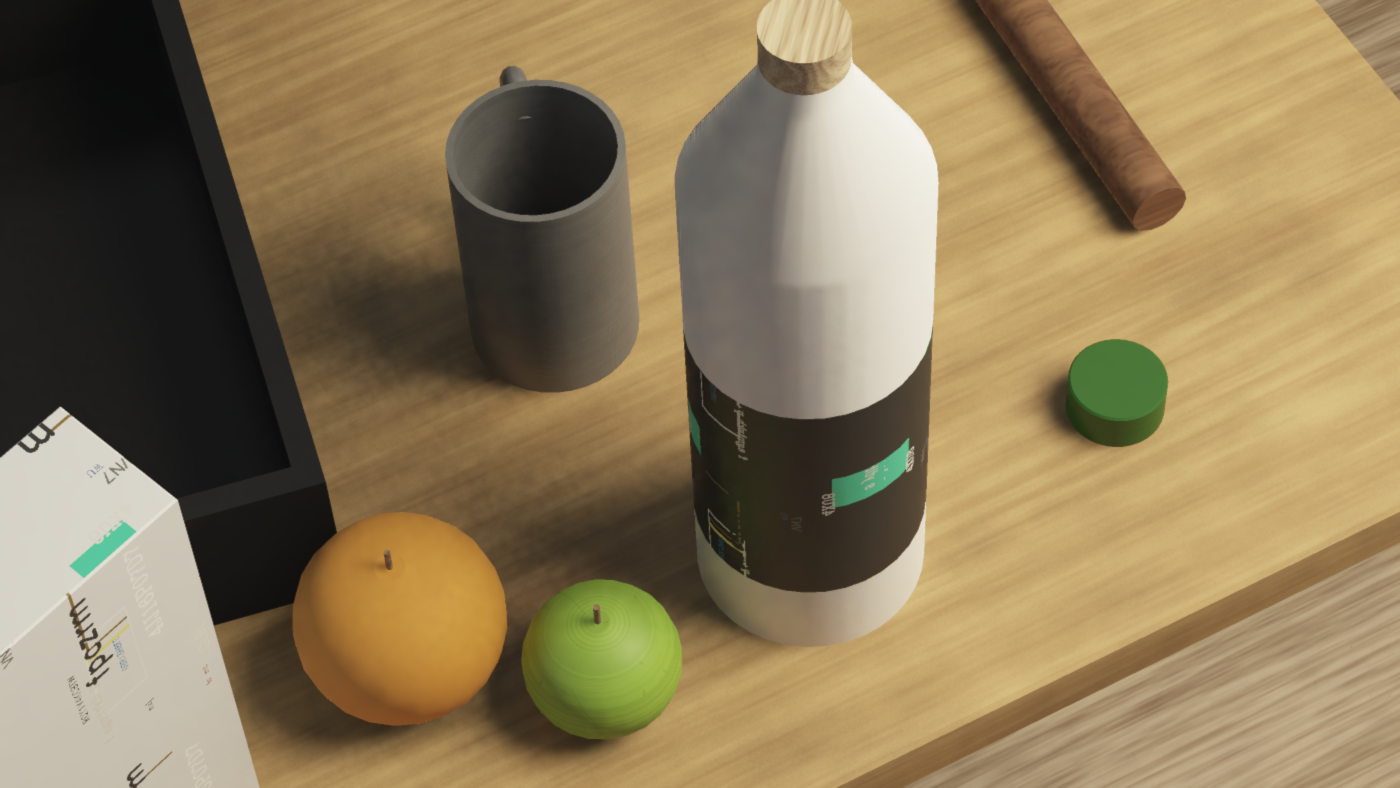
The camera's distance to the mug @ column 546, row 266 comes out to 1.34 metres.
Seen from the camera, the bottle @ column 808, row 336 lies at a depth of 1.17 metres.
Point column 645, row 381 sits 1.41 metres from the camera.
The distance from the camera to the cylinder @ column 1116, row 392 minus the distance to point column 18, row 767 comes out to 0.21 metres.
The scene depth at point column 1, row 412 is 1.41 metres.
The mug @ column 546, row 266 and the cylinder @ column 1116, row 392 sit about 0.23 metres from each other.
